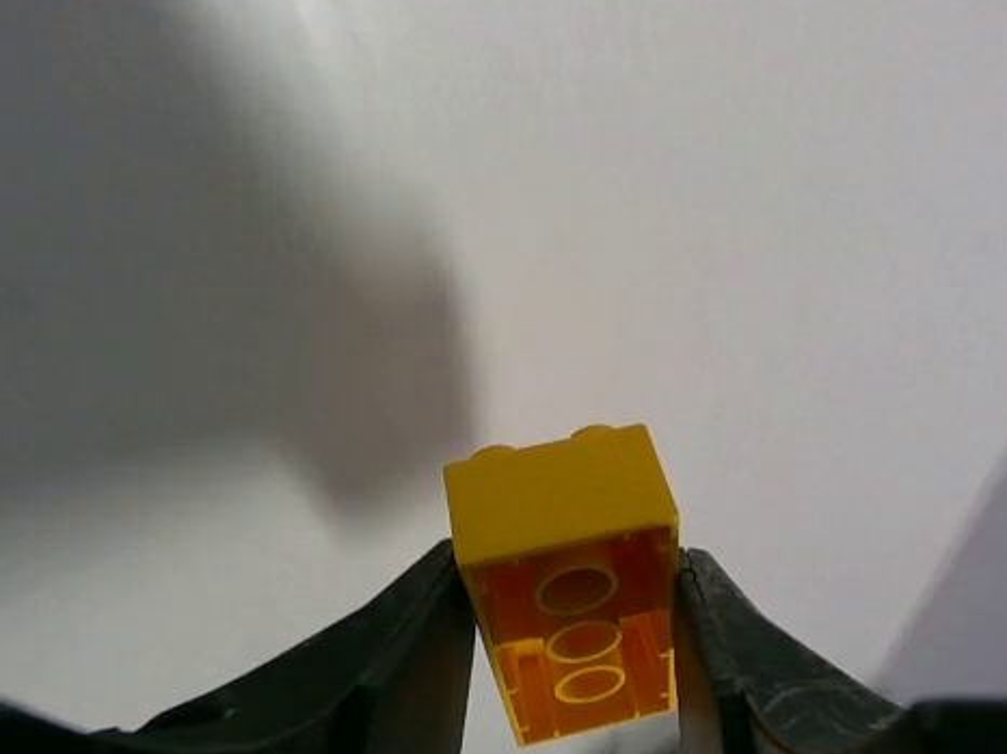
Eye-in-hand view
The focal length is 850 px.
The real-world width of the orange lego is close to 3.2 centimetres.
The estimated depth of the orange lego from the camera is 12.2 centimetres.
